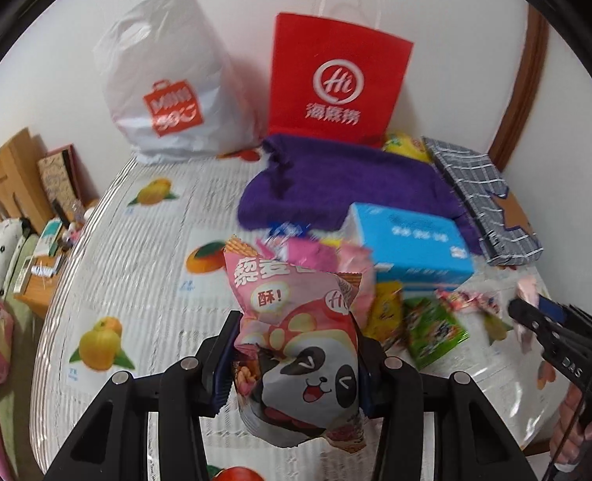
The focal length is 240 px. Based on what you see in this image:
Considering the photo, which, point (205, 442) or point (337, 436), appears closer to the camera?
point (337, 436)

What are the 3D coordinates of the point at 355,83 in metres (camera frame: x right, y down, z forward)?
(0.104, -0.273, 0.345)

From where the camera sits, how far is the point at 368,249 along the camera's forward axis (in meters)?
0.204

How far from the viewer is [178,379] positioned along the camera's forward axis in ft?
0.201

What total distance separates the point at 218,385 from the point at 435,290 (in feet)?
0.916

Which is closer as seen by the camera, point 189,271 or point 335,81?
point 189,271

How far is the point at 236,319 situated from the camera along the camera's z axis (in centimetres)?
9.8

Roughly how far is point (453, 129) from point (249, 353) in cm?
73.4

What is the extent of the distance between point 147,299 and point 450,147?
0.677 m

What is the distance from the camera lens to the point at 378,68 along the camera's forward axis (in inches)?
12.53

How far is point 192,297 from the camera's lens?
0.227m

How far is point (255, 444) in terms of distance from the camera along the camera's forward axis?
0.141 m

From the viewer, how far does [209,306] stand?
223 mm

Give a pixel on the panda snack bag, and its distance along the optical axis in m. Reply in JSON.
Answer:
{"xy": [298, 348], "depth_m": 0.070}

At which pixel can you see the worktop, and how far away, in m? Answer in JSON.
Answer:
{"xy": [137, 266], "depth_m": 0.239}

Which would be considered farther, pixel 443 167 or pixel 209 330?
pixel 443 167

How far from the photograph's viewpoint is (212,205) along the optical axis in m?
0.320

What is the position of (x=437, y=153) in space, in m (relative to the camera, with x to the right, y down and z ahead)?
(0.301, -0.191, 0.429)

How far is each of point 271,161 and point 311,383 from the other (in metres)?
0.311
